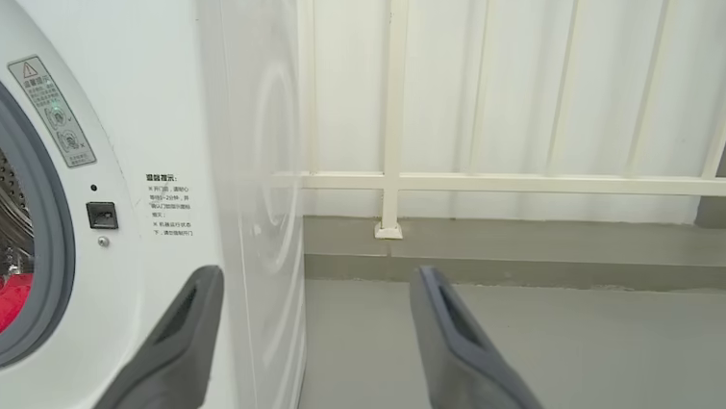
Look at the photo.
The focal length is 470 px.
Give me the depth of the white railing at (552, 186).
132.4 cm
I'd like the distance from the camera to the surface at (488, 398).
7.5 cm
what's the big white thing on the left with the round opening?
it's a front-loading washing machine.
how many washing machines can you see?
just one
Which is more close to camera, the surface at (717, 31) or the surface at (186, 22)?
the surface at (186, 22)
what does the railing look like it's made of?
painted metal
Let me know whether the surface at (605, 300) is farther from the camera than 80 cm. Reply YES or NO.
YES
